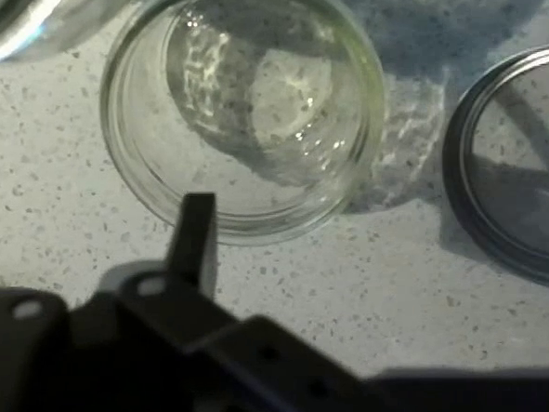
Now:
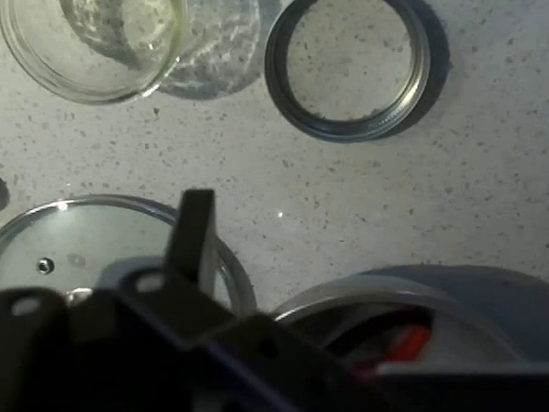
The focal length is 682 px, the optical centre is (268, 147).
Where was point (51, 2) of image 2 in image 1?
[155, 75]
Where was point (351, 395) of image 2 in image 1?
on the gripper
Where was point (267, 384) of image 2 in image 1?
on the gripper
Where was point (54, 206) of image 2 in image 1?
hidden
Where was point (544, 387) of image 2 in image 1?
on the gripper
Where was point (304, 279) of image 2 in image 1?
out of view
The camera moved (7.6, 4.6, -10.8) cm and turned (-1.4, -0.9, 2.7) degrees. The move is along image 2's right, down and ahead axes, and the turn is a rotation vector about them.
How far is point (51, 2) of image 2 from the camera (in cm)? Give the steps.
Match in image 1: (155, 75)
Lens distortion: small
With the camera's turn undone = (155, 75) rotated by (1.4, 0.9, -2.7) degrees = (162, 63)
Parallax in x = 162 - 51 = 111 px
Pixels from centre = 162 - 268 = -106 px
Depth = (focal length * move right - pixels from centre * move ahead) / parallax = (682 * 7.6 - (-106) * (-10.8)) / 111 = (5183.2 - 1144.8) / 111 = 4038.4 / 111 = 36.4 cm
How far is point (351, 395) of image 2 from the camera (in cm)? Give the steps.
Match in image 1: it moves with the camera, so can't triangulate
Depth: about 8.3 cm
